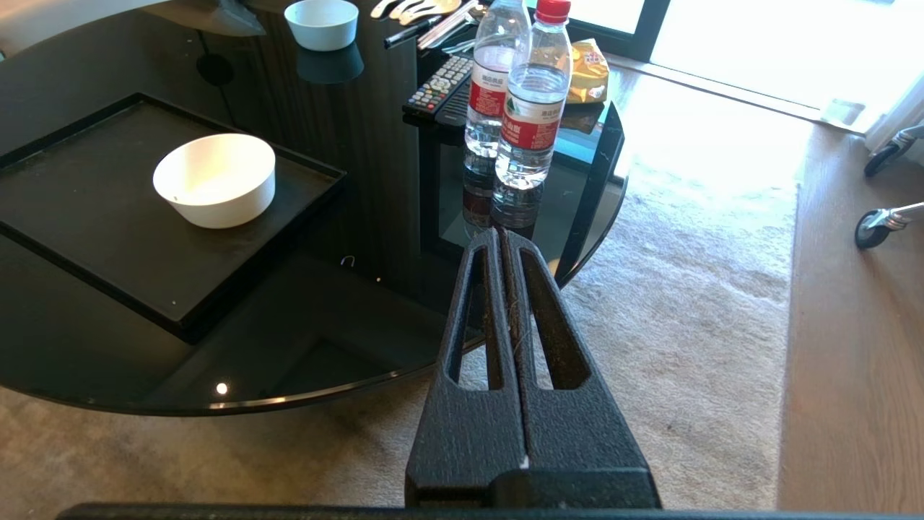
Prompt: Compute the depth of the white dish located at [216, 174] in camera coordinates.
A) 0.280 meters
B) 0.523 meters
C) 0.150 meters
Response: B

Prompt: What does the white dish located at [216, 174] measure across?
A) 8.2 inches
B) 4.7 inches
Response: B

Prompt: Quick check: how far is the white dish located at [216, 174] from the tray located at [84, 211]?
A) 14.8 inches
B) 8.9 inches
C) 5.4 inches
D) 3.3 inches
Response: C

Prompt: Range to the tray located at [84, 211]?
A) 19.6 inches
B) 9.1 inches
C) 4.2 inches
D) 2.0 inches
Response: A

